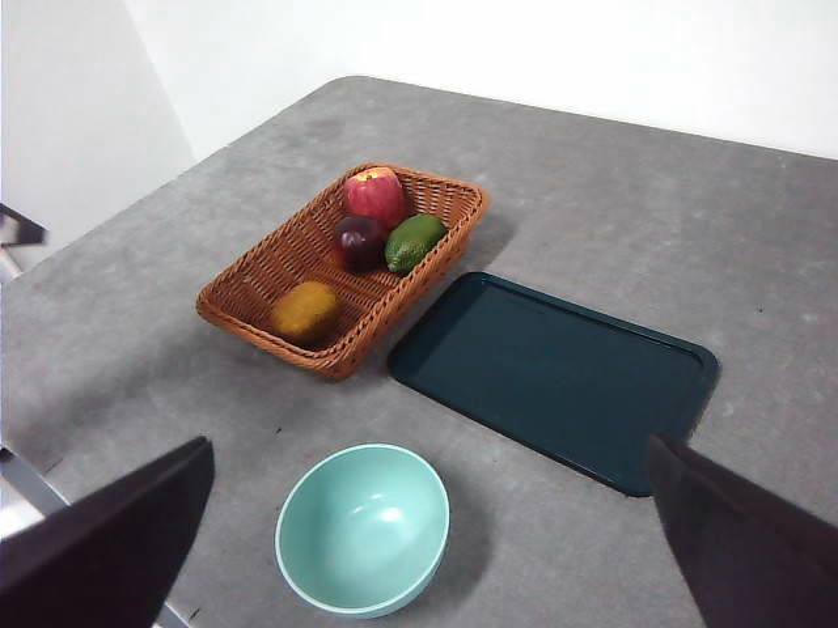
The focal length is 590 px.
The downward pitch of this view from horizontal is 45°.
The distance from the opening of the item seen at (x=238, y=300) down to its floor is 2.1 in.
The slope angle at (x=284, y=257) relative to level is 70°.
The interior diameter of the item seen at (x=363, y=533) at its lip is 4.4 in.
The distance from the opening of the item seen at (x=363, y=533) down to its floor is 2.0 in.
